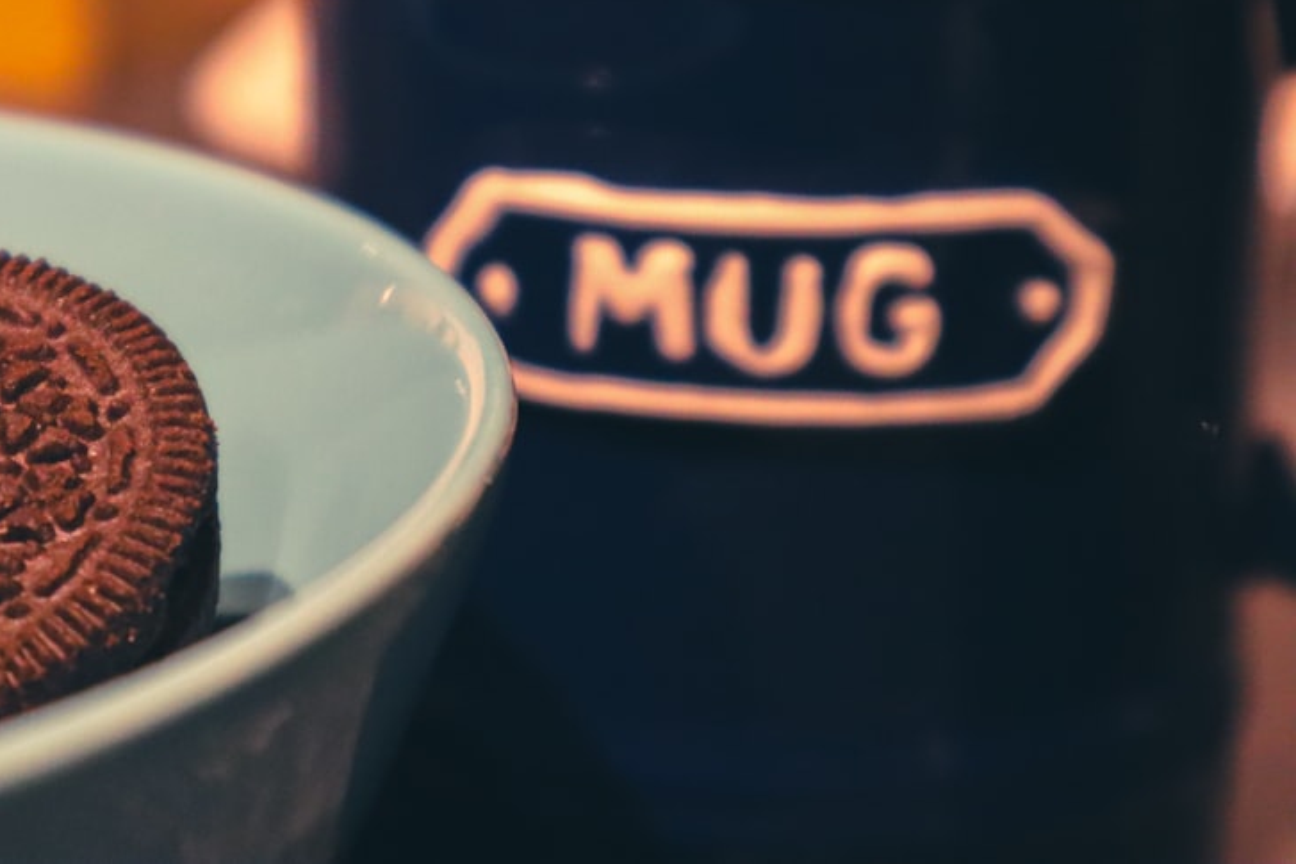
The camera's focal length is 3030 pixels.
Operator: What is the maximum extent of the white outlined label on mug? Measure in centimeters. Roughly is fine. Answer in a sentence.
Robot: My estimate is 5 cm.
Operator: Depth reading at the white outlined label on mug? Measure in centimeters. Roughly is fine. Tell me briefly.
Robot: Approximately 24 cm.
